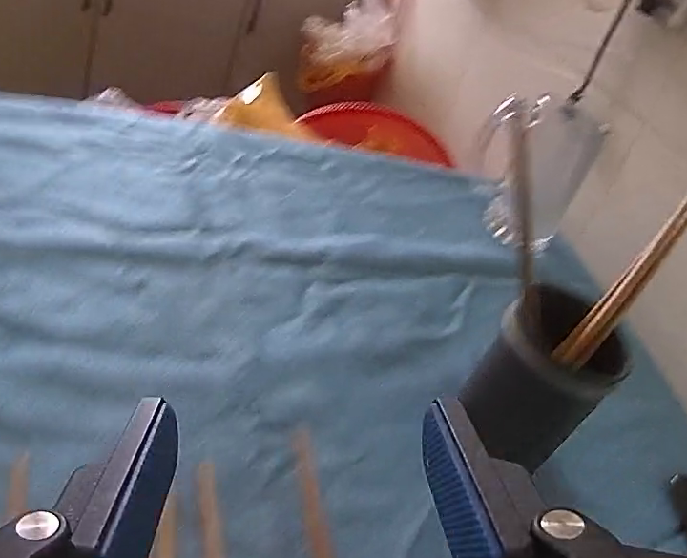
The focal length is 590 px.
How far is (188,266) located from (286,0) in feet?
3.876

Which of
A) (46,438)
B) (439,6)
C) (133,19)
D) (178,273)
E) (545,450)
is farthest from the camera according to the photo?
(133,19)

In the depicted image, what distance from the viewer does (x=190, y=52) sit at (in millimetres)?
1381

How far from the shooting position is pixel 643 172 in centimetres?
67.6

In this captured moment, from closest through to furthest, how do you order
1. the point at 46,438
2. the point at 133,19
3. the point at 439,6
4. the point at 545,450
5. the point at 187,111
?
the point at 46,438 < the point at 545,450 < the point at 187,111 < the point at 439,6 < the point at 133,19

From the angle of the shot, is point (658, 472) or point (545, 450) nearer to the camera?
point (545, 450)

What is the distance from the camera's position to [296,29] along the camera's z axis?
4.642 feet

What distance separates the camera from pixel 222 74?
1.446 metres

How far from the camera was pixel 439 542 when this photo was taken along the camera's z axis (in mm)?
297

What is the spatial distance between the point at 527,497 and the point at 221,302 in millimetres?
319

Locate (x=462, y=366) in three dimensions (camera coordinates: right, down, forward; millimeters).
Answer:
(87, 64, 420)

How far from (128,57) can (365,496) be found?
1358mm

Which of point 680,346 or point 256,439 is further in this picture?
point 680,346

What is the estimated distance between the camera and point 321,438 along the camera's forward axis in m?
0.327

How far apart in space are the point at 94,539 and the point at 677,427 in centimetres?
51.1

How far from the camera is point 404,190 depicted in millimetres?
607

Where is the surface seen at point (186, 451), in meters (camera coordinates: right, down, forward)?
(-0.080, 0.090, 0.288)

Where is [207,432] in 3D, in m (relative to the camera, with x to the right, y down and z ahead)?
(-0.072, 0.083, 0.303)

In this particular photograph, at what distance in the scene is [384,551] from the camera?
28.2 centimetres

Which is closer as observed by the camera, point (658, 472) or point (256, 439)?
point (256, 439)

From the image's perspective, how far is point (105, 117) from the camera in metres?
0.521

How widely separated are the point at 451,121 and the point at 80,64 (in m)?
0.932

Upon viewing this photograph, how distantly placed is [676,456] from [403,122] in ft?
2.498
